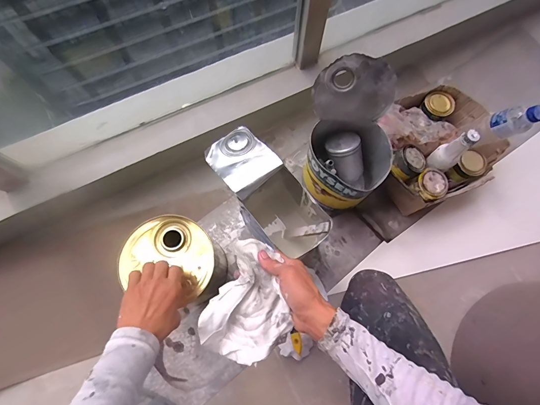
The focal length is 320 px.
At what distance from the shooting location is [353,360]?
0.391 metres

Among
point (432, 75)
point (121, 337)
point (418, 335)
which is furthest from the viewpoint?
point (432, 75)

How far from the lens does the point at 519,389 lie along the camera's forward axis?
1.681 ft

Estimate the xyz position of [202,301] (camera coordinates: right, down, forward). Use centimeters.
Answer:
(-15.3, 22.6, 73.8)

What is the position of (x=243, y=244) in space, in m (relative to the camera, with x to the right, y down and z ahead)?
(-0.040, 0.065, 0.494)

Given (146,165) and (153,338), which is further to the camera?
(146,165)

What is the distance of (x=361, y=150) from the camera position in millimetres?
695

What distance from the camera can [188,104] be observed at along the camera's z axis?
740mm

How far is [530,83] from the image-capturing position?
893mm

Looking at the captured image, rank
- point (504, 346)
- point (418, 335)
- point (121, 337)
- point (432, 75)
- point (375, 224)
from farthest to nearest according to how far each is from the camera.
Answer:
point (432, 75) → point (375, 224) → point (504, 346) → point (418, 335) → point (121, 337)

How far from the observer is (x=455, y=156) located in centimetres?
68.7

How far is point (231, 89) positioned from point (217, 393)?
66.7 cm

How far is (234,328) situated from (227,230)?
0.328 meters

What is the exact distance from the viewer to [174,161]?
0.814 metres

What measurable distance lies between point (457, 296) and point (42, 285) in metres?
0.973

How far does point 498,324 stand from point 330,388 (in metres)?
0.368

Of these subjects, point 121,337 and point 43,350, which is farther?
point 43,350

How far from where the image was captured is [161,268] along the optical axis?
0.506 meters

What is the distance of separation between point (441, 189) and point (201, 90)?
0.597 metres

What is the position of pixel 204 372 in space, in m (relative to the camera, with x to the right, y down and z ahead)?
(-0.141, 0.368, 0.700)

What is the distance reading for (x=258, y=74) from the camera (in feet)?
2.476

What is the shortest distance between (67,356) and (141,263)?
317 millimetres
